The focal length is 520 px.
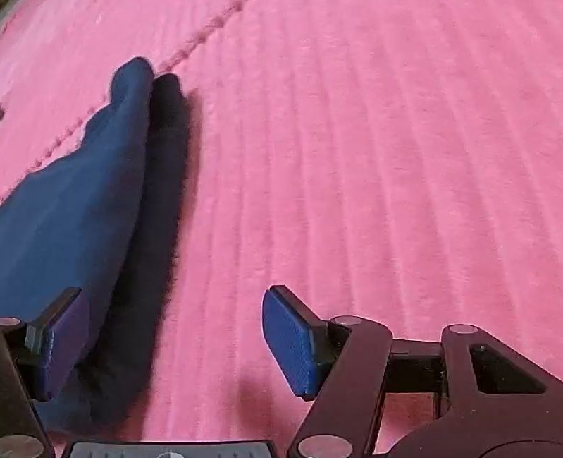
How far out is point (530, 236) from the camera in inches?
6.58

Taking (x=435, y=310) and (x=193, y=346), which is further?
(x=193, y=346)

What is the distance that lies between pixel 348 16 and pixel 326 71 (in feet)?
0.131

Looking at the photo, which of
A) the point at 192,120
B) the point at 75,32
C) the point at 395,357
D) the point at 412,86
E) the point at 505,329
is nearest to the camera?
the point at 395,357

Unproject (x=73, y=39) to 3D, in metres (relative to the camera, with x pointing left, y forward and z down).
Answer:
(0.287, 0.663, -0.266)

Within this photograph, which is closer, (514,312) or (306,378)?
(306,378)

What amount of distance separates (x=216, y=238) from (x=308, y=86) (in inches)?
3.75

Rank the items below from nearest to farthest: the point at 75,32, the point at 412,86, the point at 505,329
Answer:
the point at 505,329 → the point at 412,86 → the point at 75,32

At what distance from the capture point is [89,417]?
9.15 inches

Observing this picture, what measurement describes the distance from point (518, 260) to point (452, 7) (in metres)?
0.134

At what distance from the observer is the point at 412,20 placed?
249mm

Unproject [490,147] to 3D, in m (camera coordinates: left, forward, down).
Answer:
(-0.083, 0.193, -0.029)

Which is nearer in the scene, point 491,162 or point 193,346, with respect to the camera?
point 491,162

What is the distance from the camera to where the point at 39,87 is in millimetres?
657

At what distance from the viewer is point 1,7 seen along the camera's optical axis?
1.731 metres

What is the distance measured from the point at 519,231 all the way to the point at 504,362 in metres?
0.098

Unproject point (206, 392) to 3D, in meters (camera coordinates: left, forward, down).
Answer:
(0.031, 0.225, 0.073)

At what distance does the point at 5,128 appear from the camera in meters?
0.687

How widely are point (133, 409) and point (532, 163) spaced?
0.677ft

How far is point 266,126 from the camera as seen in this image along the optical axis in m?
0.289

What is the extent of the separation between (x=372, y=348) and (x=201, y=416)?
0.151m

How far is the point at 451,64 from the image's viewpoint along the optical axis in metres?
0.222

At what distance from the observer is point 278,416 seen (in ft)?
0.648
